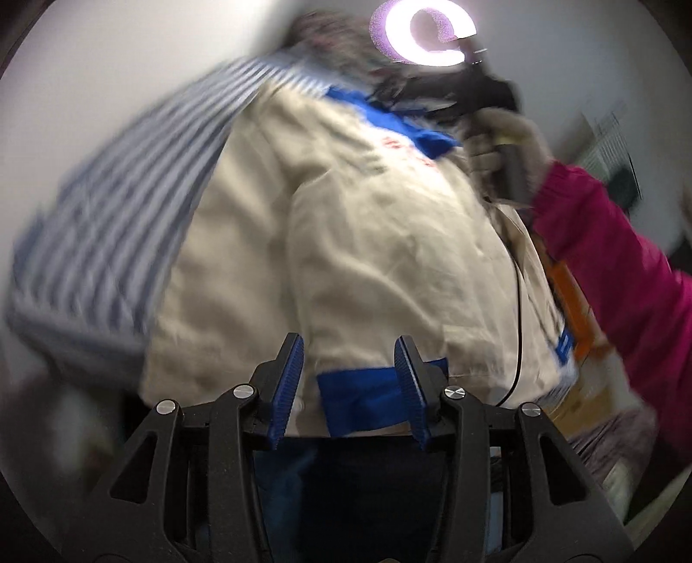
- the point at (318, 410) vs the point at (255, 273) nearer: point at (318, 410)
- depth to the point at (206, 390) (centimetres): 15.7
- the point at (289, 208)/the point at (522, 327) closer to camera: point at (289, 208)
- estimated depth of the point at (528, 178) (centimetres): 20.4
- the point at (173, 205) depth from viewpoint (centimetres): 21.6
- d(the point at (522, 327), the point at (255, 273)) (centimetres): 41.0
